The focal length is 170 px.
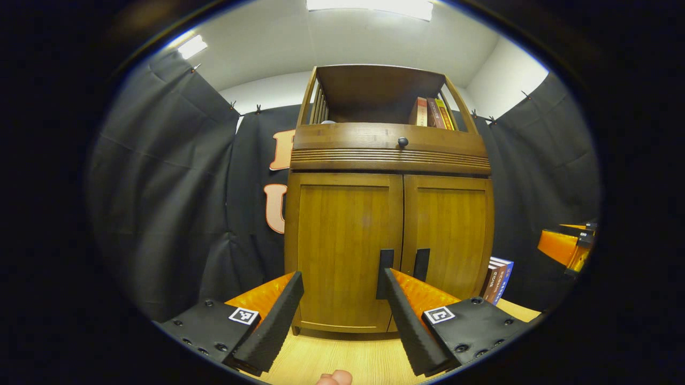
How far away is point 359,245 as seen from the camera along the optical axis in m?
0.38

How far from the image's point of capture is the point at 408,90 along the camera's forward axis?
638 mm

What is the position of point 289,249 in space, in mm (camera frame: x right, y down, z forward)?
(-126, 150, 383)

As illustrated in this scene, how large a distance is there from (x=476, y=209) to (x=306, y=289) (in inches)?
20.02

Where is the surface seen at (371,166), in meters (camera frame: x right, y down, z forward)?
(0.071, -0.079, 0.397)

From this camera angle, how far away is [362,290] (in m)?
0.36

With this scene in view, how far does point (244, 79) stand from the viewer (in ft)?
5.95

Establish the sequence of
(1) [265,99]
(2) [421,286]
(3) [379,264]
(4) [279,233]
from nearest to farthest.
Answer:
(2) [421,286] → (3) [379,264] → (4) [279,233] → (1) [265,99]

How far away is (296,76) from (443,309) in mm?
2577

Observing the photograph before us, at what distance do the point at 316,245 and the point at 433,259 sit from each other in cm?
29.5

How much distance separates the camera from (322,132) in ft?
1.42

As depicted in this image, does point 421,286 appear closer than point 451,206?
Yes

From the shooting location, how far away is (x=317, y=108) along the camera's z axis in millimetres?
626

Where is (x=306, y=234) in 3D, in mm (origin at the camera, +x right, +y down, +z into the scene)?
(-82, 106, 390)

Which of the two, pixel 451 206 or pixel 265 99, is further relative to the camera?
pixel 265 99

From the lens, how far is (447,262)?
0.35m

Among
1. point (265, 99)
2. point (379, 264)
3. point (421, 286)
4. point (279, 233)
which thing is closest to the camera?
point (421, 286)

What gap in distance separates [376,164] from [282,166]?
2.276 ft

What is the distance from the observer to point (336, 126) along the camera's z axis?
43.3 centimetres

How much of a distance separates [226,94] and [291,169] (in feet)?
9.05

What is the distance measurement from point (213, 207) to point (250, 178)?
12.80 inches

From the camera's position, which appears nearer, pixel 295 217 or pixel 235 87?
pixel 295 217

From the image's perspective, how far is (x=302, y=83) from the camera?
1.68m
